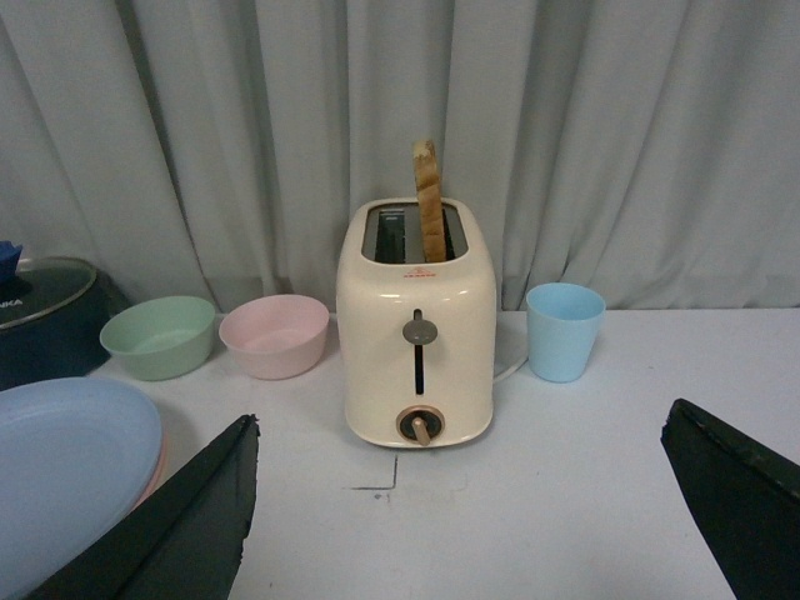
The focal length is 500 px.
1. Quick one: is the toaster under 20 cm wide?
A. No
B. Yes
B.
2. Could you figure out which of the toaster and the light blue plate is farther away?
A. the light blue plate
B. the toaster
A.
